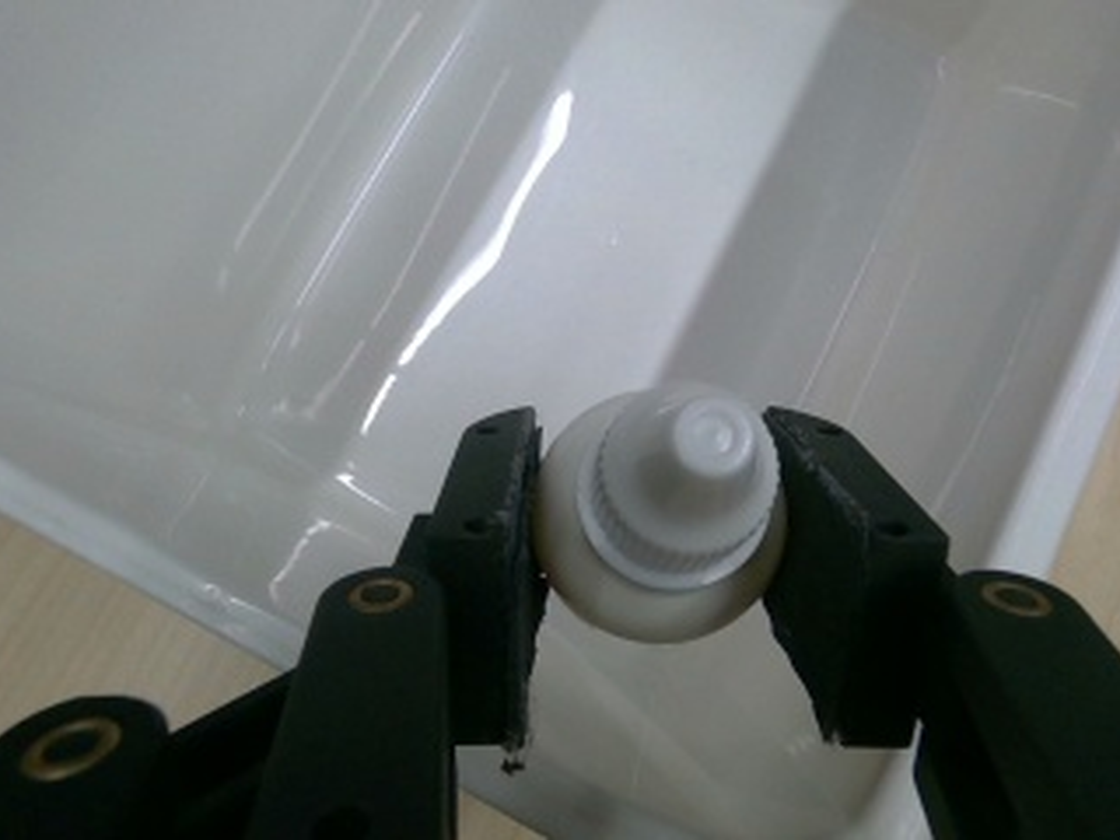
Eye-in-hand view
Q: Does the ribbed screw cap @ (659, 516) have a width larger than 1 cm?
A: yes
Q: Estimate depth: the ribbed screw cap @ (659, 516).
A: Roughly 7.9 cm.
